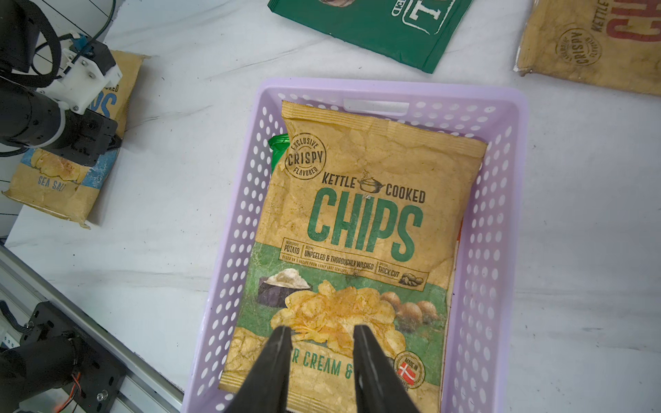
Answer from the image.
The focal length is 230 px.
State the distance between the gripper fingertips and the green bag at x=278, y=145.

roughly 207 mm

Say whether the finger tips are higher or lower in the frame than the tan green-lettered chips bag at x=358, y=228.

The finger tips are lower in the frame.

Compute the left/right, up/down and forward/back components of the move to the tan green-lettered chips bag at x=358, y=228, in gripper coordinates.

The gripper should go 34 mm to the right, 32 mm down and 134 mm forward.

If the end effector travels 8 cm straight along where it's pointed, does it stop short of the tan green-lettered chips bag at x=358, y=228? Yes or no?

yes

